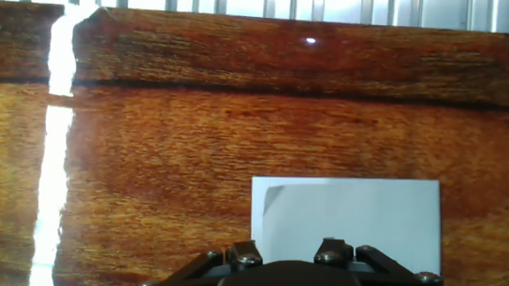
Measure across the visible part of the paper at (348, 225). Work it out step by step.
Actual size ≈ 15.1 cm
Endpoints: (252, 223), (440, 227)
Apparent size = sqrt((440 - 252)^2 + (227 - 223)^2) = 188 px
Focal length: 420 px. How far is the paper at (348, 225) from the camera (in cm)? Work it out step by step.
Depth = focal length * actual size / apparent size = 420 * 15.1 / 188 = 33.7 cm
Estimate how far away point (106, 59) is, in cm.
34.4
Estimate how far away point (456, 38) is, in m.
0.343
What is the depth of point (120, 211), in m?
0.342
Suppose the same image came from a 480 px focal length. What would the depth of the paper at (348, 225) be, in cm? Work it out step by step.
Depth = focal length * actual size / apparent size = 480 * 15.1 / 188 = 38.6 cm
